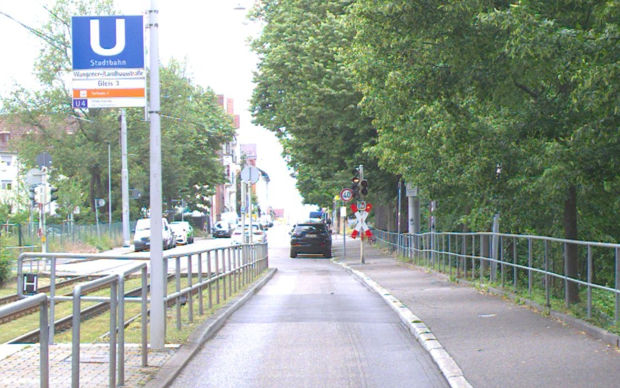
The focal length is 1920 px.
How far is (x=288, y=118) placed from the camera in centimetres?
7854

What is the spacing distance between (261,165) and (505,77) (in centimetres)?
4284

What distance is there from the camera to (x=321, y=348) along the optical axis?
65.5 feet

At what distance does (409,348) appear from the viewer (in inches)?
796

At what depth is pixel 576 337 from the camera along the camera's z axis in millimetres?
20187

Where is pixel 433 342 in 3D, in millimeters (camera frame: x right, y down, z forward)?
(1360, 1629, 21127)

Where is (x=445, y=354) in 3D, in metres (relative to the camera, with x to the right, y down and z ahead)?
(1.35, 1.58, 19.07)

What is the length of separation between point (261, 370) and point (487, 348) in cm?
260

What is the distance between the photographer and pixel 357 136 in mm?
64700

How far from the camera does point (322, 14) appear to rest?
64.8 metres

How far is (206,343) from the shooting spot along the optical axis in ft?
65.3

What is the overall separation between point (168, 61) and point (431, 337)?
5.06m

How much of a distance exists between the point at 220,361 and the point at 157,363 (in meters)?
1.14

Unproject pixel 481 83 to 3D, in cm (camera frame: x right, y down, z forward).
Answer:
(203, -130, 2284)

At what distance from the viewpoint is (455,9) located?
23.6 meters

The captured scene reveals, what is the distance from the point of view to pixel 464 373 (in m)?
16.9
